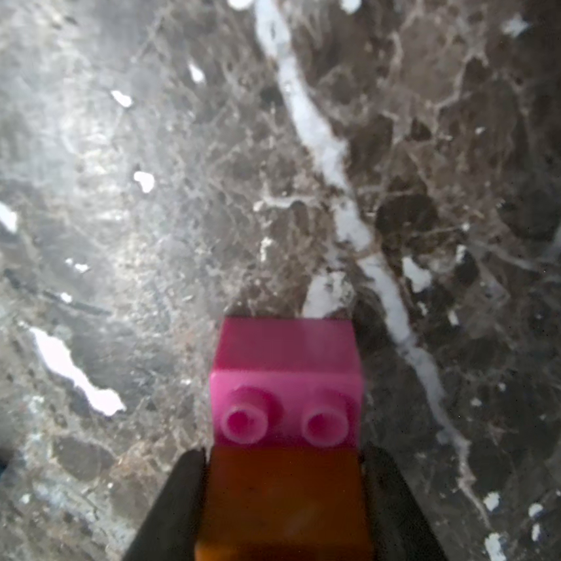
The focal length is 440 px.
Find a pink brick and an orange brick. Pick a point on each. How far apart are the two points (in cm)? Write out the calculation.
Pink brick: at (285, 378), depth ~ 8.8 cm
Orange brick: at (285, 546), depth ~ 7.6 cm
Gap in the image plane ~ 2.4 cm
Depth gap = 8.8 - 7.6 = 1.2 cm
Straight-line distance = sqrt(gap in the image plane**2 + depth gap**2) = sqrt(2.4**2 + 1.2**2) = 2.7 cm
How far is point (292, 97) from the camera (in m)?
0.088
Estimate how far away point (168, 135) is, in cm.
9.2
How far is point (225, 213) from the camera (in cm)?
9.8
